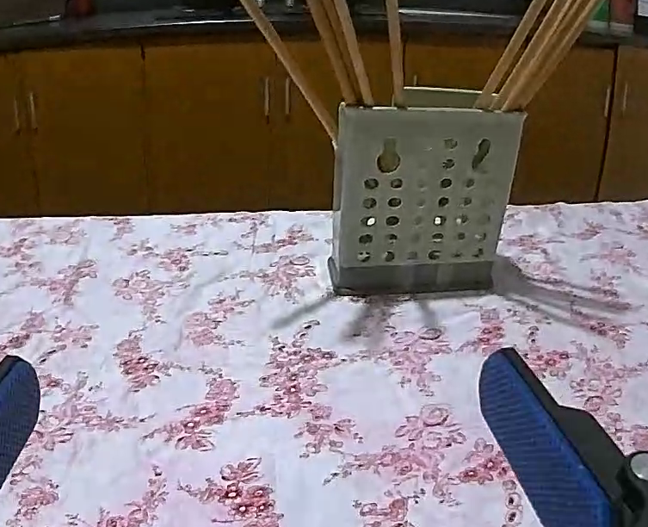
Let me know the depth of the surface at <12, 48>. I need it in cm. 123.6 centimetres.
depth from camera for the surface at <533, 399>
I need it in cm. 9.7 centimetres.
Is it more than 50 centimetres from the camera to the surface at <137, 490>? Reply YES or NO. NO.
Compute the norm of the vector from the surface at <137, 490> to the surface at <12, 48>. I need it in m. 1.471 metres.
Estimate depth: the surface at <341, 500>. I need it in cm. 23.2 centimetres.
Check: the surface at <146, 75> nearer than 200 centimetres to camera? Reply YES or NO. YES.
